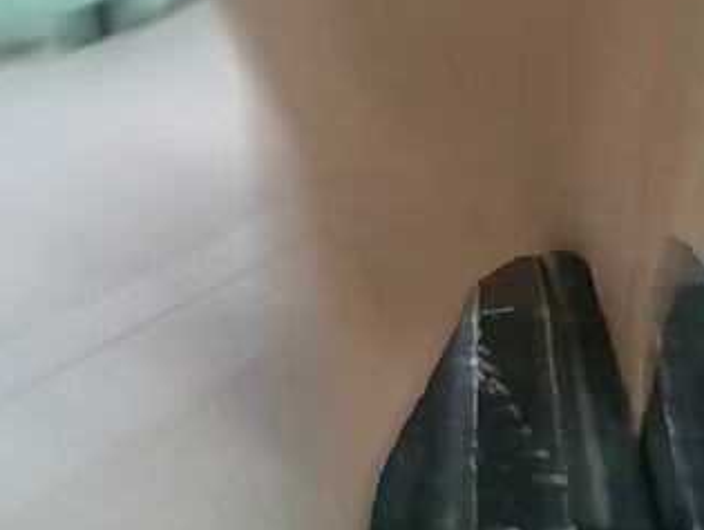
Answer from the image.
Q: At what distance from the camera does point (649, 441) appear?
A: About 0.060 m from the camera.
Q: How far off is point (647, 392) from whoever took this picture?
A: Maybe 0.063 m.
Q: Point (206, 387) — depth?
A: I'd estimate 0.246 m.
